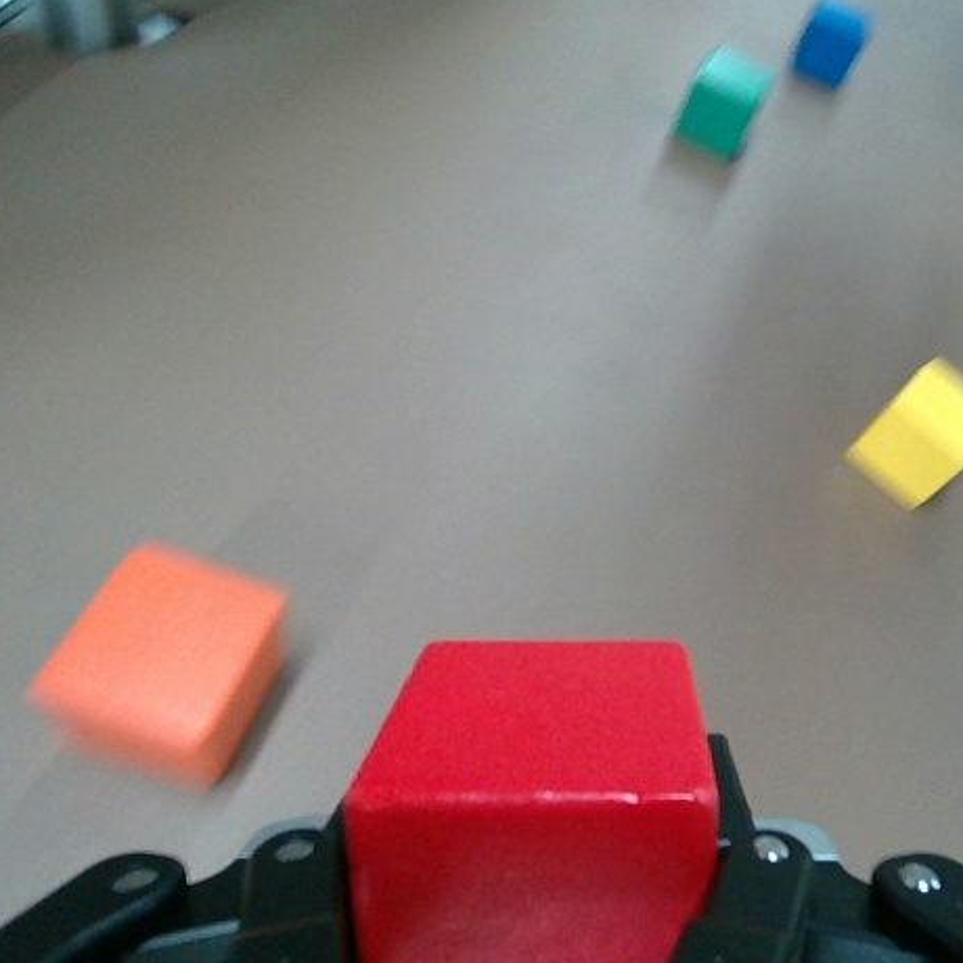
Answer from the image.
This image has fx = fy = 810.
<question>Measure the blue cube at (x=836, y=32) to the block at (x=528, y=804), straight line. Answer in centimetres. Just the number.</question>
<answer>74.8</answer>
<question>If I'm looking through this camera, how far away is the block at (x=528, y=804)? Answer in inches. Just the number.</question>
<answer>4.2</answer>
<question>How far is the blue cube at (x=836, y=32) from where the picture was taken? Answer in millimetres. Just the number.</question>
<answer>690</answer>
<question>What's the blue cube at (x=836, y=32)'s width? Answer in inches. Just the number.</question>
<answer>2.0</answer>
